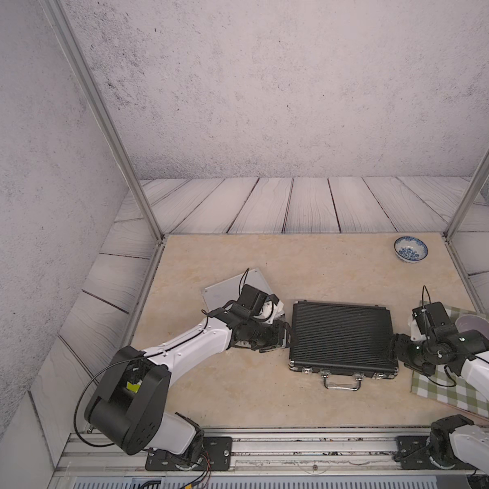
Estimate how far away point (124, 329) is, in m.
1.026
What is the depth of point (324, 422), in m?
0.797
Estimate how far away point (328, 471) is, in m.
0.730
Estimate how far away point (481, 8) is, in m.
0.725
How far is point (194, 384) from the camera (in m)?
0.864
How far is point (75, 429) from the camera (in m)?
0.413
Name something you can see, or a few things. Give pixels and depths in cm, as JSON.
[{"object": "blue white porcelain bowl", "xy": [412, 250], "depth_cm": 115.7}, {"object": "aluminium base rail", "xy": [216, 455], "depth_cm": 73.9}]
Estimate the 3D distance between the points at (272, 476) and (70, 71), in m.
1.118
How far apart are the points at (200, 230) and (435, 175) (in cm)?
90.7
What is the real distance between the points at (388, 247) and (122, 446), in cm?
102.5
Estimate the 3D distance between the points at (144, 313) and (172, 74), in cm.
72.0
